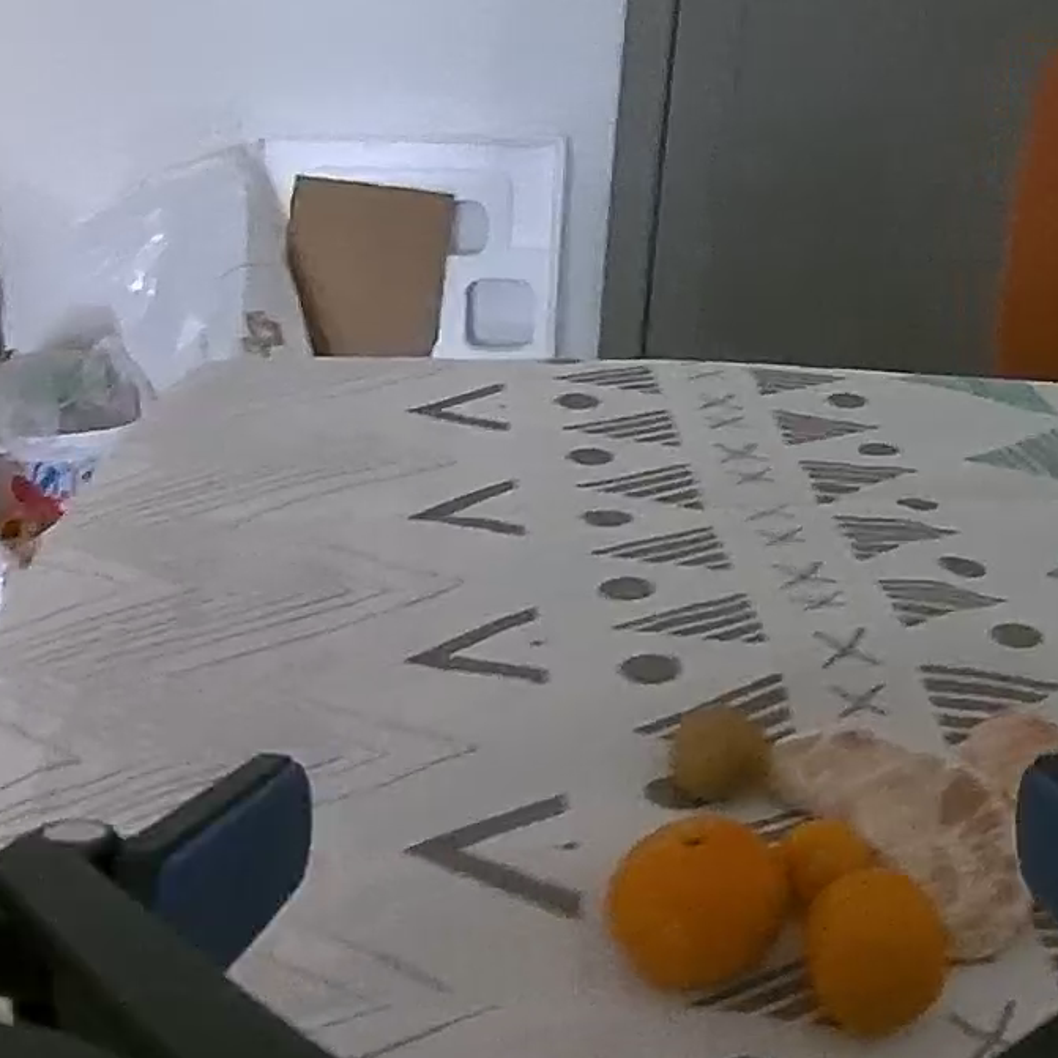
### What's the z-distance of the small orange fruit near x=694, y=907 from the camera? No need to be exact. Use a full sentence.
The distance between the lens and the small orange fruit near x=694, y=907 is 25 centimetres.

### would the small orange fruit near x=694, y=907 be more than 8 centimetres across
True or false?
False.

